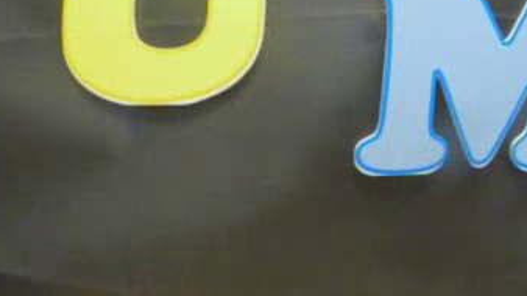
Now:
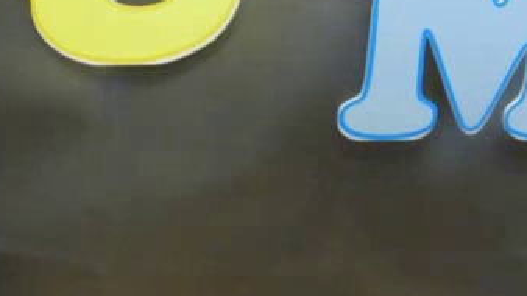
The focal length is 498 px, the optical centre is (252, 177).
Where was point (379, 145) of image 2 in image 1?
[394, 180]
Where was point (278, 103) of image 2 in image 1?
[298, 139]
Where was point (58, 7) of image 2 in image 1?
[89, 47]
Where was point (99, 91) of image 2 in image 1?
[128, 127]
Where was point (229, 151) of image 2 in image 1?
[252, 186]
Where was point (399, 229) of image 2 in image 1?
[413, 258]
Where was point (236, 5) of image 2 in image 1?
[258, 48]
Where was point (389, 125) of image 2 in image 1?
[402, 161]
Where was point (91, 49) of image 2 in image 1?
[121, 88]
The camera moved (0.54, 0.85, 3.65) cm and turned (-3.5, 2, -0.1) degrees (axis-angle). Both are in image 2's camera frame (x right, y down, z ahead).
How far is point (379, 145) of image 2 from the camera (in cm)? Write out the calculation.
Match in image 1: (394, 180)
Lens distortion: small
Corrected for the turn = (394, 180) rotated by (3.5, -2, 0.1) degrees = (376, 150)
Parallax in y = 150 - 145 = 5 px, too small to triangulate
Estimated depth ≈ 55.7 cm
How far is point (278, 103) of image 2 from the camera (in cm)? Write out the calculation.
Match in image 1: (298, 139)
Lens distortion: too large to triangulate
Estimated depth ≈ 56.1 cm
